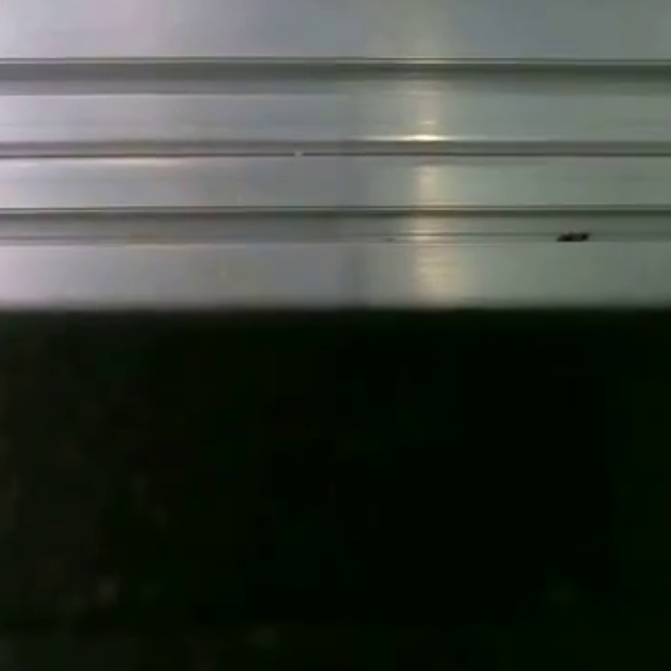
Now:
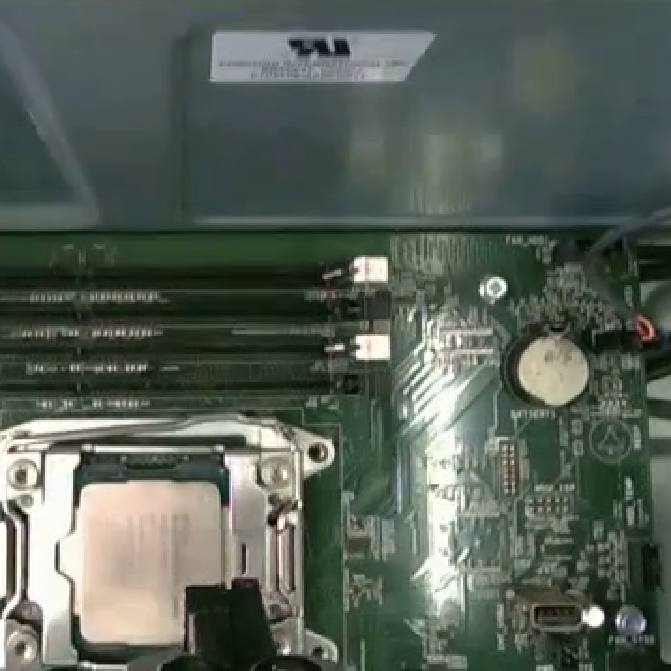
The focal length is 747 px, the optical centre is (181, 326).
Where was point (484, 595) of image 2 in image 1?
out of view
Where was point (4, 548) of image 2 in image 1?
out of view
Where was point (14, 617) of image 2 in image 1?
out of view
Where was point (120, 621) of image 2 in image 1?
out of view
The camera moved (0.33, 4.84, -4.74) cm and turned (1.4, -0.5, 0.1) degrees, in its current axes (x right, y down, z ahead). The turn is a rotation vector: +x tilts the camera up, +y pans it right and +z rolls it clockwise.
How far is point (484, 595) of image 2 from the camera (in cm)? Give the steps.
In image 1: out of view, so can't triangulate
Estimated depth ≈ 20.8 cm
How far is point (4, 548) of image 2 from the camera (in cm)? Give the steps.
In image 1: out of view, so can't triangulate
Estimated depth ≈ 20.2 cm
